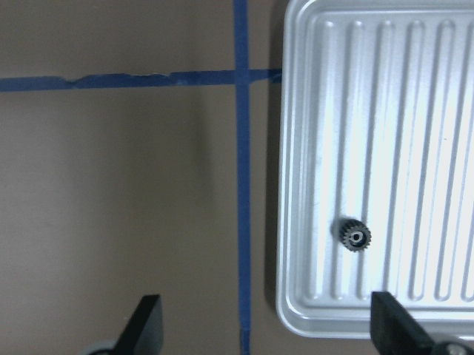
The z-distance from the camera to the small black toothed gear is 0.254 meters.
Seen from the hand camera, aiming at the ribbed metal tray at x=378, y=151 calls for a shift up.
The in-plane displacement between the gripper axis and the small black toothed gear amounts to 0.075 meters right and 0.004 meters up.
